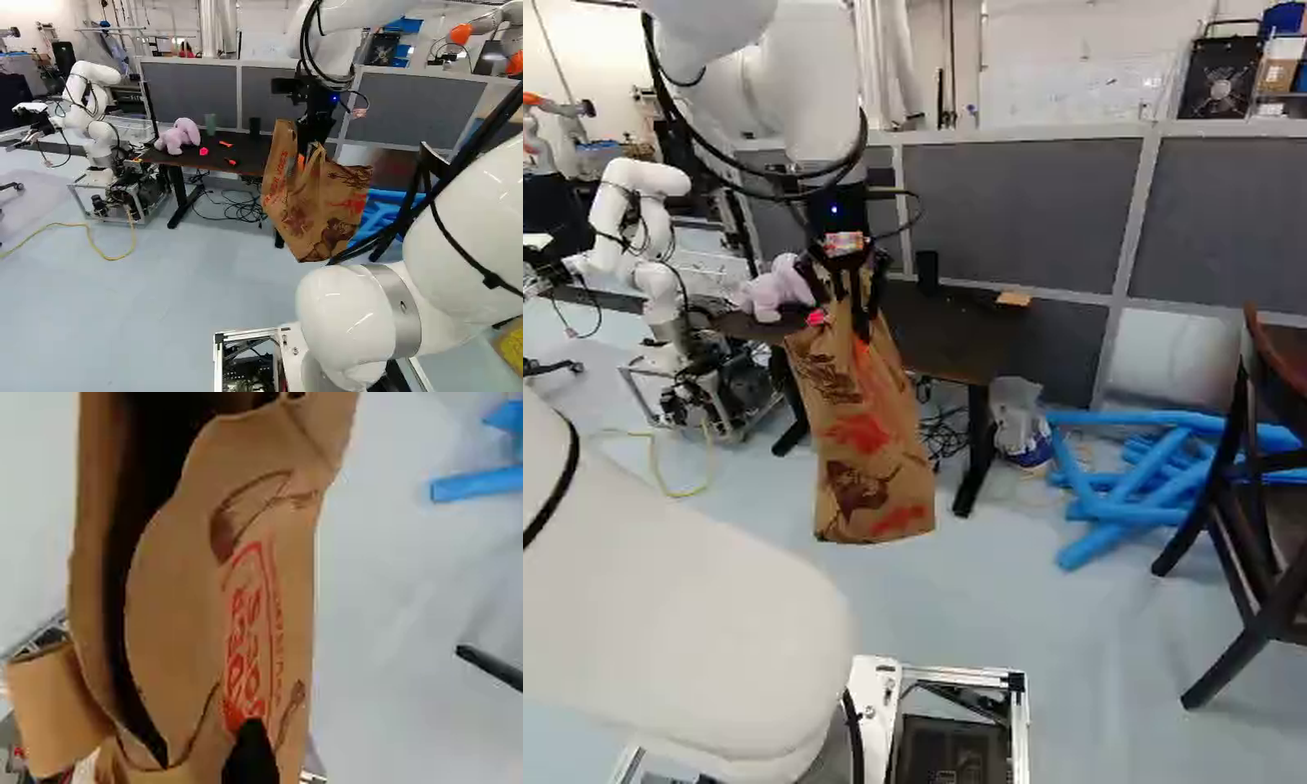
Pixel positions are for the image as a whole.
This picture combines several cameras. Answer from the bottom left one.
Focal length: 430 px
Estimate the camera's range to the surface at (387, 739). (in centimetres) around 128.5 centimetres
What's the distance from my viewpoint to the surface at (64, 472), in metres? around 1.046 metres
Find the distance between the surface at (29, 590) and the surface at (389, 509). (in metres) around 0.956 metres
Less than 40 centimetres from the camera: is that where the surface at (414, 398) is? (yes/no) no
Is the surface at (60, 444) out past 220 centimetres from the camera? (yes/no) no
